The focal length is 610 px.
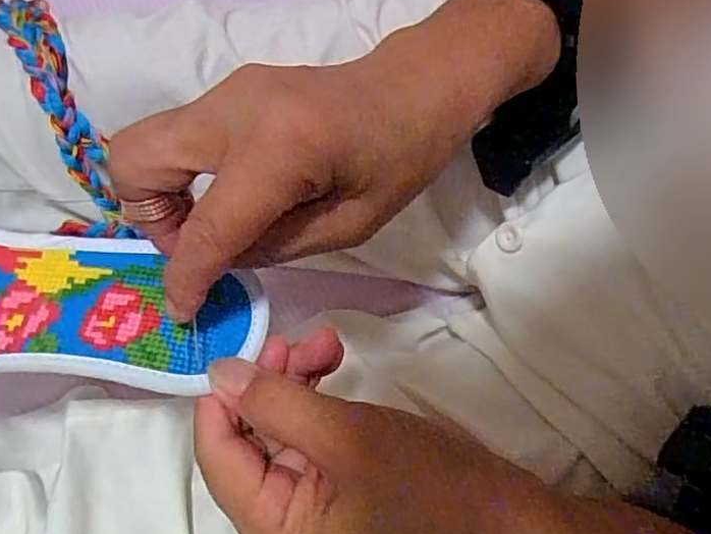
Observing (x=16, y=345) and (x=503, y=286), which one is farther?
(x=503, y=286)

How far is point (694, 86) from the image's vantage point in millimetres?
304

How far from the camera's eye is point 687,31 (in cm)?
29.7

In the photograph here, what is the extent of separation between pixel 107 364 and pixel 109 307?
24 millimetres

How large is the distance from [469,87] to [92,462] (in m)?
0.227

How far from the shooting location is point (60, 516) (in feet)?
0.843

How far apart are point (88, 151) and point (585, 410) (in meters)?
0.285

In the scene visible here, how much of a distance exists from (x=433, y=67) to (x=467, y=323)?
178mm

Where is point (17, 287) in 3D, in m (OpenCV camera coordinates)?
(-0.136, 0.008, 0.237)

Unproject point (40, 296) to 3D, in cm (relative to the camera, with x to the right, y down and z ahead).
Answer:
(-12.5, 1.1, 23.4)

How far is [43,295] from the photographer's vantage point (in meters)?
0.235

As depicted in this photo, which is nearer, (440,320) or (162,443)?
(162,443)

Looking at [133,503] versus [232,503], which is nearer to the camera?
[232,503]

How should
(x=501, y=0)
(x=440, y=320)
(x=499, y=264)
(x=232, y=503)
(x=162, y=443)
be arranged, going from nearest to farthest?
(x=232, y=503) → (x=501, y=0) → (x=162, y=443) → (x=499, y=264) → (x=440, y=320)

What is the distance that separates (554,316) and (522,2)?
0.152 meters

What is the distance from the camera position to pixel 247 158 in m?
0.179

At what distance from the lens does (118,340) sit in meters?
0.223

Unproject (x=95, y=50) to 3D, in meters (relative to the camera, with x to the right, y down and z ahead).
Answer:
(-0.136, -0.113, 0.307)

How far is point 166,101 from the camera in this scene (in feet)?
1.020

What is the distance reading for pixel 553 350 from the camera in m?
0.320

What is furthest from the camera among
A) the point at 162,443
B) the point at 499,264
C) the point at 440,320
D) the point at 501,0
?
the point at 440,320

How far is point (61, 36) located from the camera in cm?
31.2
